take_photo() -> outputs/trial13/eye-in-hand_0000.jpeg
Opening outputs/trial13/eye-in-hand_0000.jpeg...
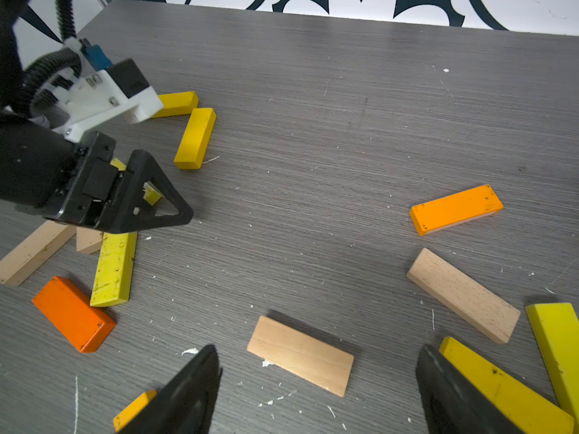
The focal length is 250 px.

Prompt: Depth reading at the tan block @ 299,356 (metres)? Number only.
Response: 0.208

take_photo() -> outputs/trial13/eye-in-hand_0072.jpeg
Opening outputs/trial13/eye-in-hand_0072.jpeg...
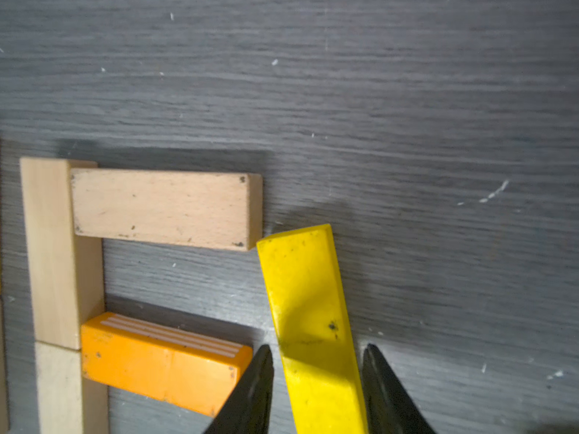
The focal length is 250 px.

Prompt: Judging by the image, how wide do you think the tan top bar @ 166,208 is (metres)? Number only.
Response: 0.030

